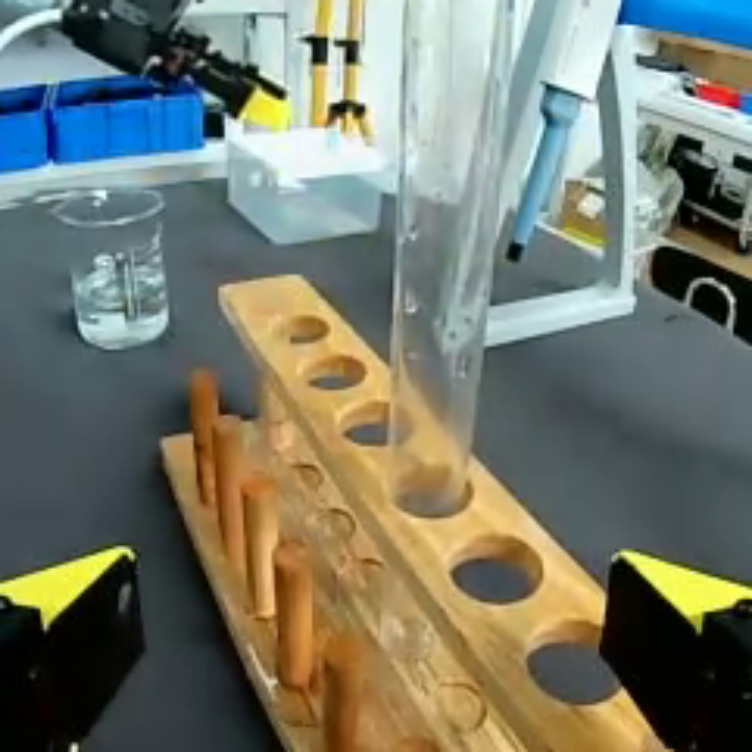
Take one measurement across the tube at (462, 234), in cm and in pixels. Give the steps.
Real size ≈ 1.9 cm
Edges: (401, 232), (498, 236)
Size in pixels = √((498 - 401)² + (236 - 232)²) = 97 px
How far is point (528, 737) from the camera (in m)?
0.106
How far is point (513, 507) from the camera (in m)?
0.158
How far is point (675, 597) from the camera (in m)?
0.083
